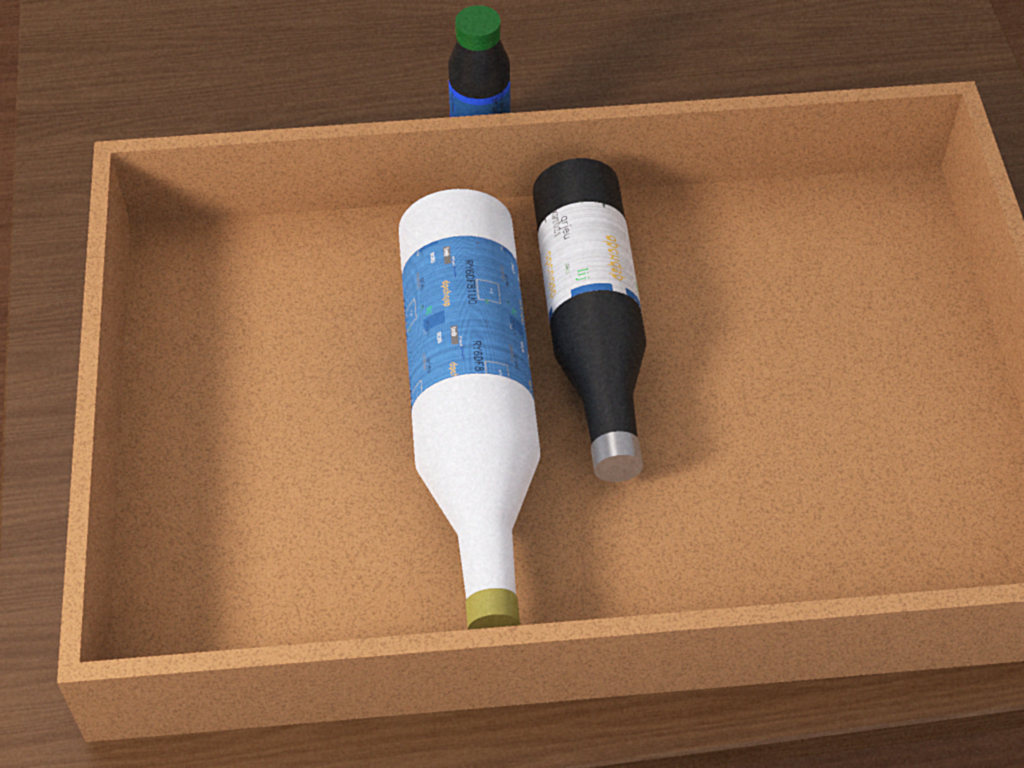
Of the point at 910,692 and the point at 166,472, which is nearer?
the point at 910,692

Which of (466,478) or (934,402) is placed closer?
(466,478)

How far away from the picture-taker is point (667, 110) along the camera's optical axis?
1.173 m

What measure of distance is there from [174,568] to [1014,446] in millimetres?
531

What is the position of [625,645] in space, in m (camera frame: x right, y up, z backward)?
(0.062, -0.144, -0.949)

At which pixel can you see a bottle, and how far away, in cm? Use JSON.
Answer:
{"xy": [470, 384], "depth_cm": 103.3}

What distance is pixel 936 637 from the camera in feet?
3.201

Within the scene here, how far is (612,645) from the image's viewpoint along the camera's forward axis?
94.7cm

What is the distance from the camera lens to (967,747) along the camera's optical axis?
64.99 inches

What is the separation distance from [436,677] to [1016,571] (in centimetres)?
36.0

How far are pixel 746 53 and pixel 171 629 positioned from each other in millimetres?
621

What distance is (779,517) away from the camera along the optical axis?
3.498 feet

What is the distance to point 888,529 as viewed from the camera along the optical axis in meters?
1.061

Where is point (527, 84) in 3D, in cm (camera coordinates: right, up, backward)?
(1.2, 22.4, -129.4)

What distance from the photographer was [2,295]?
198.3cm

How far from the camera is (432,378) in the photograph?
3.432 feet

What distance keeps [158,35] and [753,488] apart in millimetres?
592

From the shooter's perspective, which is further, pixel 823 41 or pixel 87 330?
pixel 823 41
